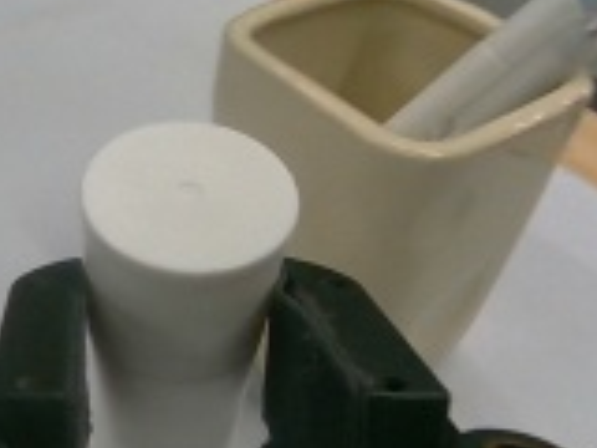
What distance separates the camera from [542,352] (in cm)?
31.5

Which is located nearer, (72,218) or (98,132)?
(72,218)

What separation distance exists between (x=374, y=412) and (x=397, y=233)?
14.0cm

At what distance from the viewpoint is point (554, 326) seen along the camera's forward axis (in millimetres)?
327

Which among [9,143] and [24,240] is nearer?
[24,240]

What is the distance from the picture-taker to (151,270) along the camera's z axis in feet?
0.268

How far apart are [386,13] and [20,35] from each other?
0.233m

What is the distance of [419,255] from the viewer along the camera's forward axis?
221 mm

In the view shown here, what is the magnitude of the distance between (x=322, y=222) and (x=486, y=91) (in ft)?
0.201

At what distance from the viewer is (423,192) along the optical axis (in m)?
0.206

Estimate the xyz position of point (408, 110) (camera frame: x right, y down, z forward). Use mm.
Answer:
(30, -33, 256)

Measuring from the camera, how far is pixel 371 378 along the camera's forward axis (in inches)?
3.01

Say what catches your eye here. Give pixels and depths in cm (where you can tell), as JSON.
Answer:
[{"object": "white tube", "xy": [177, 341]}, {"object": "cream cup", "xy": [382, 132], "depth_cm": 20.3}]

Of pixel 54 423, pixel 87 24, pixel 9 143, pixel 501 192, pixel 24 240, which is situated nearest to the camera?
pixel 54 423

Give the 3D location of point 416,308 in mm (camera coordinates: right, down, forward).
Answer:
(31, 24, 239)

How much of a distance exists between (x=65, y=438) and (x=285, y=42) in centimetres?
19.9

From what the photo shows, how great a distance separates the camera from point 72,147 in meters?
0.356

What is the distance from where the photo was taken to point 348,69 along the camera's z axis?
0.285 meters
